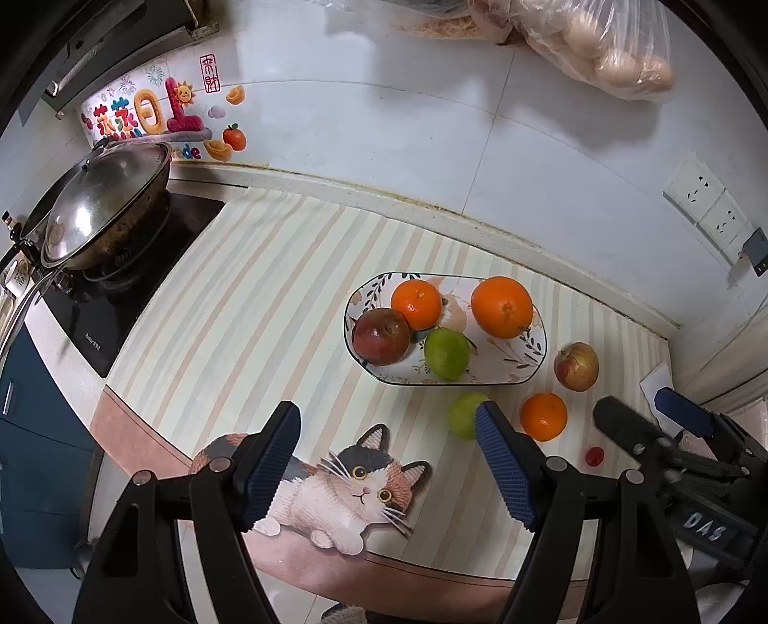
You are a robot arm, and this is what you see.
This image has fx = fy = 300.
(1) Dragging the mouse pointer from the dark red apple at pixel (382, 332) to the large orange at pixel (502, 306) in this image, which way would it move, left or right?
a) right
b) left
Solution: a
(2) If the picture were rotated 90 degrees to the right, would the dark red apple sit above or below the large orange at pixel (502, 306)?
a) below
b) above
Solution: b
